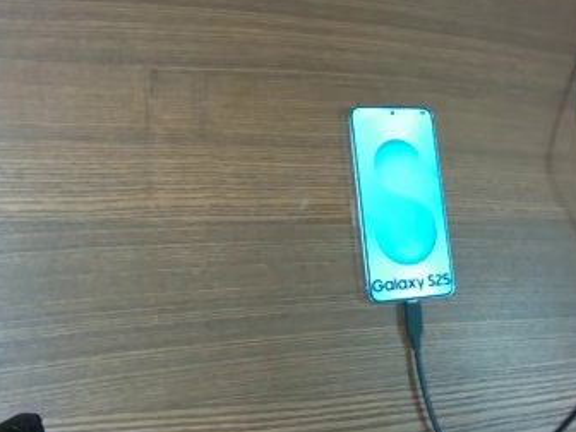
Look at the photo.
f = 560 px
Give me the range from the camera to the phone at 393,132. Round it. Its depth is about 42 centimetres.
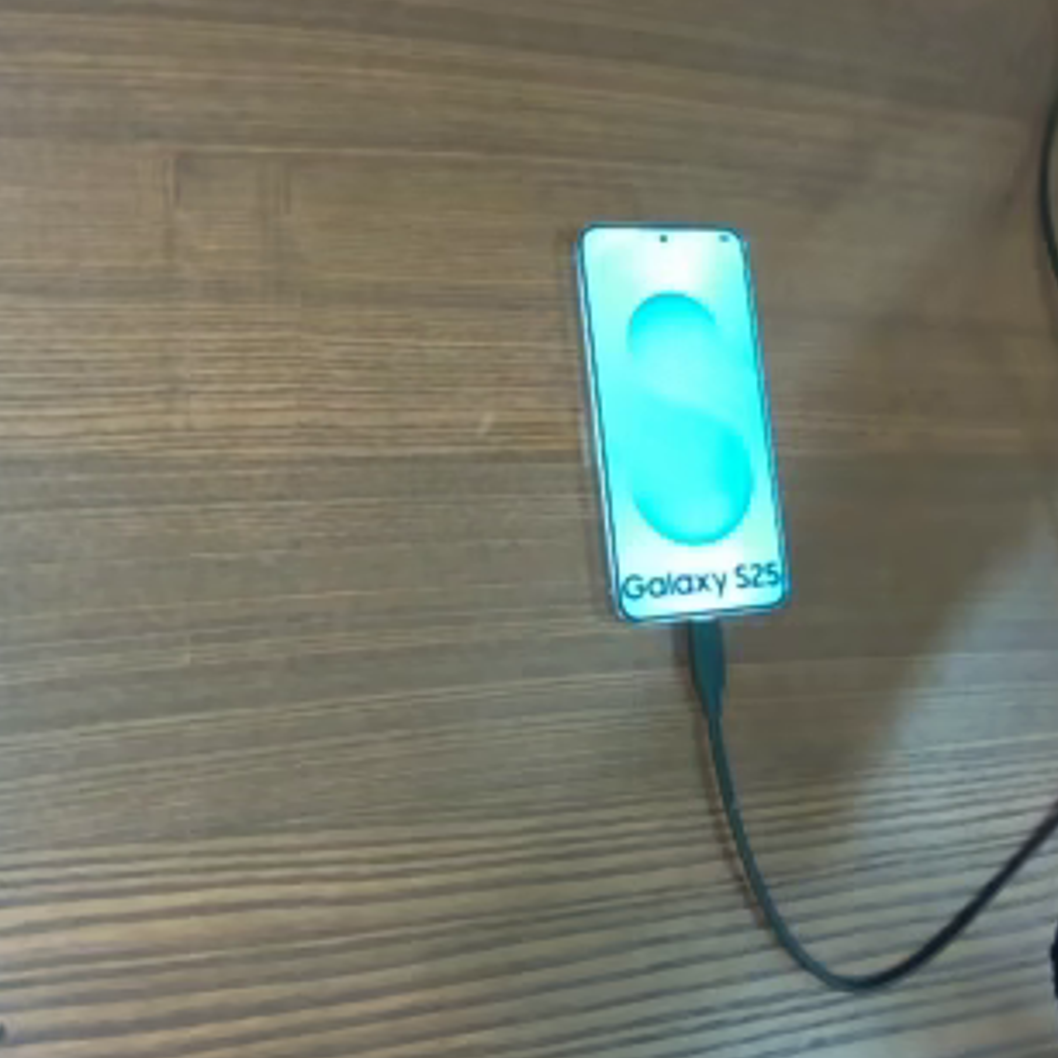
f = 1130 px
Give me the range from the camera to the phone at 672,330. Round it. Its depth is about 42 centimetres.
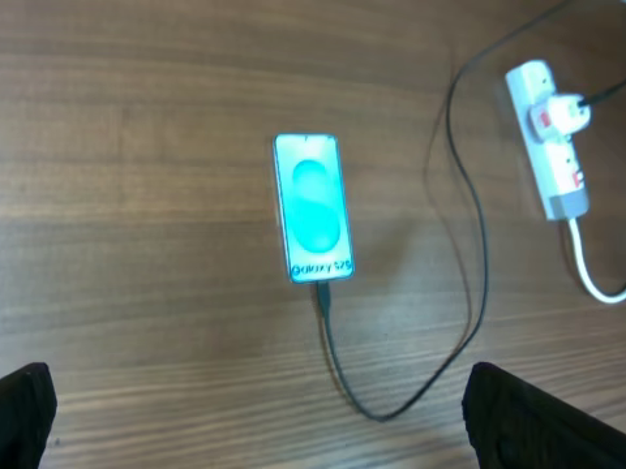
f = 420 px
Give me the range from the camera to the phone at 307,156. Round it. Its depth is about 42 centimetres.
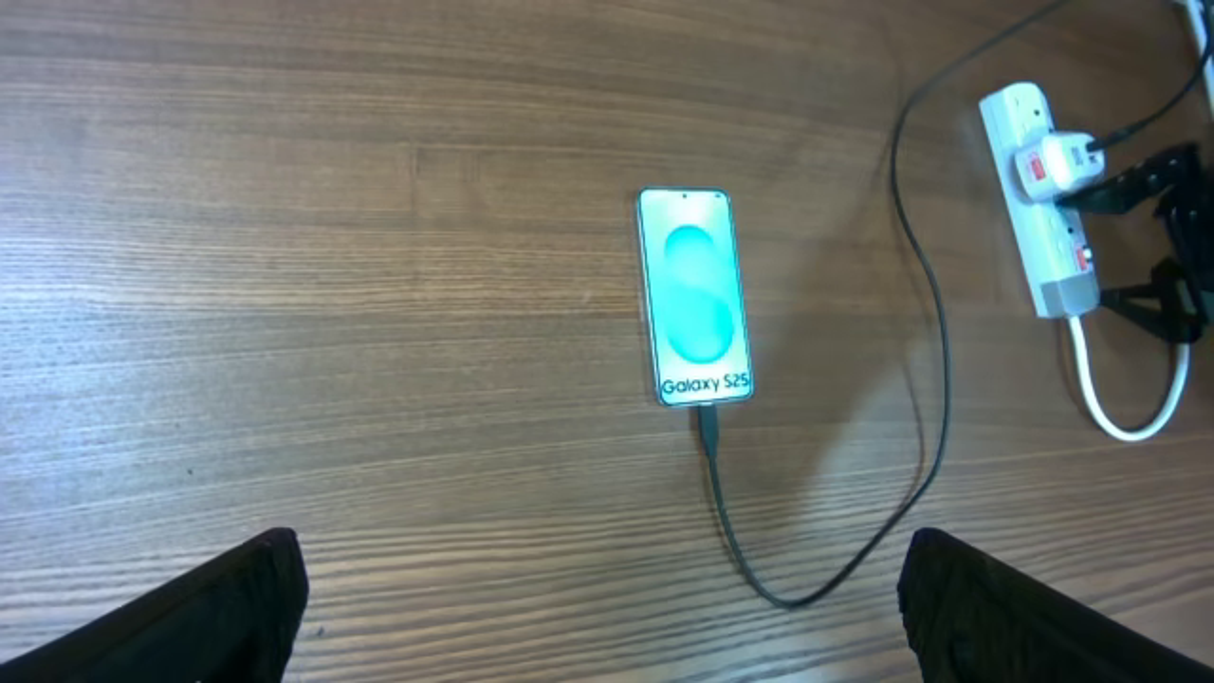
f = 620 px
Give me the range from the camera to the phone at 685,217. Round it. Its depth is about 42 centimetres.
